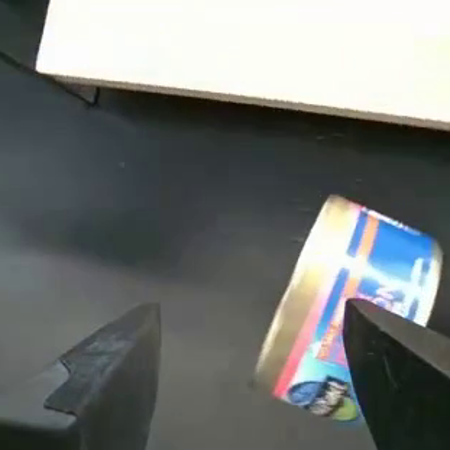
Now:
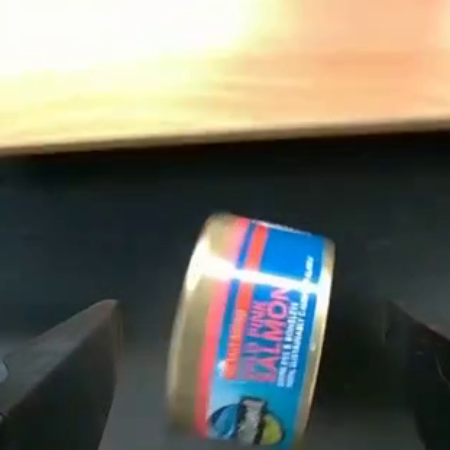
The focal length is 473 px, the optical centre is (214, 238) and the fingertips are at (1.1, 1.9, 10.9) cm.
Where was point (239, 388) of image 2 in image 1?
[327, 369]
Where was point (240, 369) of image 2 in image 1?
[333, 353]
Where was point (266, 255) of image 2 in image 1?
[376, 249]
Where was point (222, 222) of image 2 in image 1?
[336, 207]
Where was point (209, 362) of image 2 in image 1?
[304, 340]
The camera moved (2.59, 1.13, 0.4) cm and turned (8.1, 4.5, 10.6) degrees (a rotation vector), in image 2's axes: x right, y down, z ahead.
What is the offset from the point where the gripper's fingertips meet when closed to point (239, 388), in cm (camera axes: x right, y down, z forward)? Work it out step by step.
Match in image 1: (327, 369)
Lens distortion: small
With the camera's turn undone = (327, 369) rotated by (-8.1, -4.5, -10.6) degrees = (322, 420)
Parallax in x = 322 - 239 = 83 px
Pixels from centre = 322 - 214 = 108 px
Depth = (focal length · move right - pixels from centre · move ahead) / parallax = (473 · 2.59 - 108 · 0.4) / 83 = (1225.07 - 43.2) / 83 = 1181.87 / 83 = 14.2 cm
Right of the camera = (x - centre x) · depth / focal length = (239 - 214) · 14.2 / 473 = 0.8 cm
Down from the camera = (y - centre y) · depth / focal length = (388 - 238) · 14.2 / 473 = 4.5 cm
From the fingertips = (right, down, depth) - fingertips = (0.8, 4.5, 14.2) - (1.1, 1.9, 10.9) = (-0.3, 2.6, 3.3) cm
If I closed now, would that point be between the fingertips? no
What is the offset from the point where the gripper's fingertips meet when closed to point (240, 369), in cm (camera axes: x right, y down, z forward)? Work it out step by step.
Match in image 1: (333, 353)
Lens distortion: small
With the camera's turn undone = (333, 353) rotated by (-8.1, -4.5, -10.6) degrees = (324, 402)
Parallax in x = 324 - 240 = 84 px
Pixels from centre = 324 - 214 = 110 px
Depth = (focal length · move right - pixels from centre · move ahead) / parallax = (473 · 2.59 - 110 · 0.4) / 84 = (1225.07 - 44) / 84 = 1181.07 / 84 = 14.1 cm
Right of the camera = (x - centre x) · depth / focal length = (240 - 214) · 14.1 / 473 = 0.8 cm
Down from the camera = (y - centre y) · depth / focal length = (369 - 238) · 14.1 / 473 = 3.9 cm
From the fingertips = (right, down, depth) - fingertips = (0.8, 3.9, 14.1) - (1.1, 1.9, 10.9) = (-0.3, 2.0, 3.2) cm
If I closed now, would that point be between the fingertips? no
